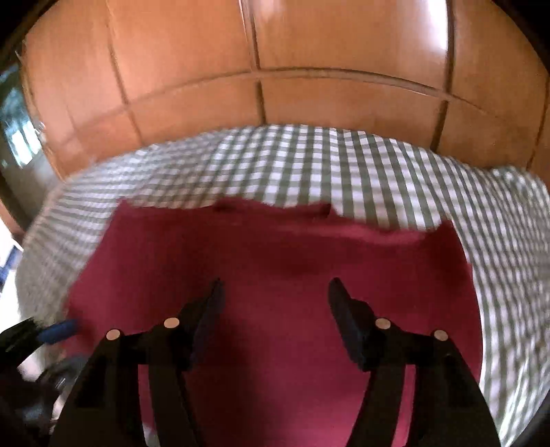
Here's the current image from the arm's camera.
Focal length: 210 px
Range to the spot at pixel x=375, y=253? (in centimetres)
I'd estimate 18.4 cm.
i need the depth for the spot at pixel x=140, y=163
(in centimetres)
Maybe 42.8 cm.
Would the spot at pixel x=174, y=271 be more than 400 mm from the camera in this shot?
No.
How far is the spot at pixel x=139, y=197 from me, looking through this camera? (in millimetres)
Depth: 339 mm.
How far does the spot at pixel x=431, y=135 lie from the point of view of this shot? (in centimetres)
Looks like 34.1 cm.
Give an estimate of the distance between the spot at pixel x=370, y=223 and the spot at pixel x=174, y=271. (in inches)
Best guess: 9.1 in.
